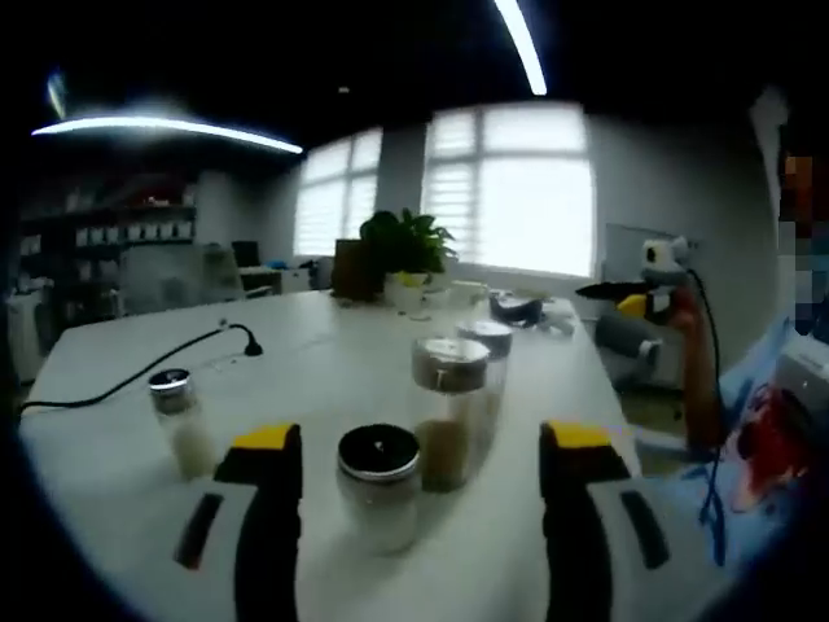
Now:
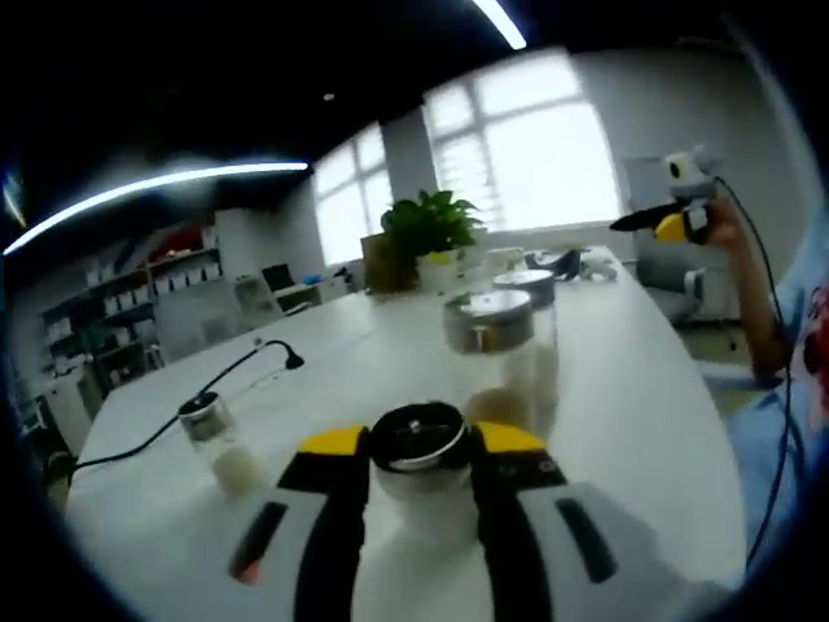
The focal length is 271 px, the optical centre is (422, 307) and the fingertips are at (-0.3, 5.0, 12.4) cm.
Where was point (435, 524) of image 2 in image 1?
[380, 529]
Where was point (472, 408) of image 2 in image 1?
[419, 434]
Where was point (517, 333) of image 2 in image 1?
[472, 381]
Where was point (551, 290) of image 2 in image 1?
[508, 344]
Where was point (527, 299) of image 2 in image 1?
[486, 353]
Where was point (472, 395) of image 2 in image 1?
[421, 422]
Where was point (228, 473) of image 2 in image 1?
[186, 451]
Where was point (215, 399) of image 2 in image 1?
[186, 377]
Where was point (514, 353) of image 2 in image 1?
[466, 395]
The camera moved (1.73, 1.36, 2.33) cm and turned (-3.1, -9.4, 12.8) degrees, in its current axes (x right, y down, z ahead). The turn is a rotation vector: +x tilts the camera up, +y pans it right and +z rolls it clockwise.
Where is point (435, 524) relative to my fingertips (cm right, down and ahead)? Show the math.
In image 1: (380, 529)
Lens distortion: too large to triangulate
Depth by eye ~ 13.1 cm
Right of the camera ~ 0.9 cm
Down from the camera ~ 13.7 cm
Offset = (right, down, depth) - fingertips = (0.9, 13.7, 13.1) - (-0.3, 5.0, 12.4) = (1.2, 8.7, 0.7) cm
Would closing now pinch that exact spot? no
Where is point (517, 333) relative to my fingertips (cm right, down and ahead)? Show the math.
In image 1: (472, 381)
Lens distortion: too large to triangulate
Depth by eye ~ 14.3 cm
Right of the camera ~ 5.3 cm
Down from the camera ~ 1.4 cm
Offset = (right, down, depth) - fingertips = (5.3, 1.4, 14.3) - (-0.3, 5.0, 12.4) = (5.6, -3.6, 1.9) cm
Would closing now pinch that exact spot? no
